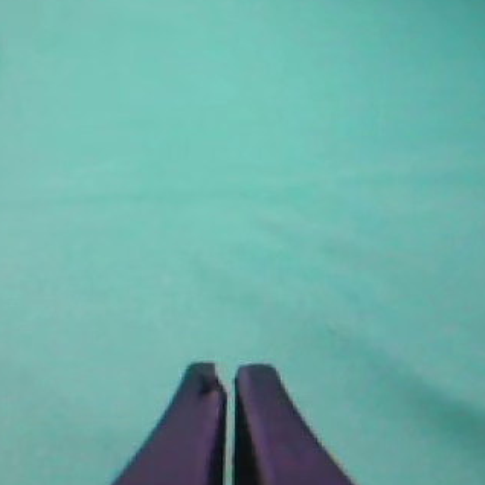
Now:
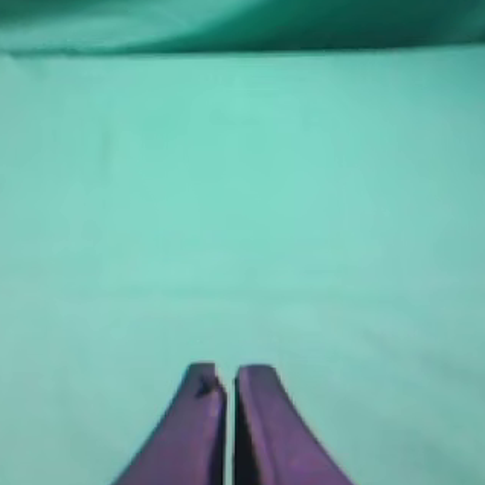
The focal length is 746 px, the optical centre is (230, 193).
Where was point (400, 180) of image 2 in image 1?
[305, 71]
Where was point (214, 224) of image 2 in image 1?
[115, 127]
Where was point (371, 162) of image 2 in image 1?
[276, 55]
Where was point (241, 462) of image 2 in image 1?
on the gripper
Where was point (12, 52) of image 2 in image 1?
out of view
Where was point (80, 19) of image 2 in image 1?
out of view
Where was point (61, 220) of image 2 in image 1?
out of view
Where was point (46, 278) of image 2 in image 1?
out of view
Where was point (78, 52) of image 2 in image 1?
out of view
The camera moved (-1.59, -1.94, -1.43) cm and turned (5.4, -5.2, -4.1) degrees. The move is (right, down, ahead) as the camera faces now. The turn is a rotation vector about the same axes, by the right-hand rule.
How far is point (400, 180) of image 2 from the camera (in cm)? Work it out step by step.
Same point in image 1: (305, 71)
Lens distortion: small
With the camera's turn undone = (305, 71) rotated by (-5.4, 5.2, 4.1) degrees = (379, 149)
Shift in y = 149 - 180 = -31 px
Pixels from centre = 149 - 193 = -44 px
Depth = (focal length × move down - pixels from centre × move ahead) / shift = (746 × (-1.94) - (-44) × (-1.43)) / (-31) = (-1447.24 - 62.92) / (-31) = -1510.16 / (-31) = 48.7 cm
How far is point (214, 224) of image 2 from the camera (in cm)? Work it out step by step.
Same point in image 1: (115, 127)
Lens distortion: small
With the camera's turn undone = (115, 127) rotated by (-5.4, 5.2, 4.1) degrees = (186, 192)
Shift in y = 192 - 224 = -32 px
Pixels from centre = 192 - 193 = -1 px
Depth = (focal length × move down - pixels from centre × move ahead) / shift = (746 × (-1.94) - (-1) × (-1.43)) / (-32) = (-1447.24 - 1.43) / (-32) = -1448.67 / (-32) = 45.3 cm
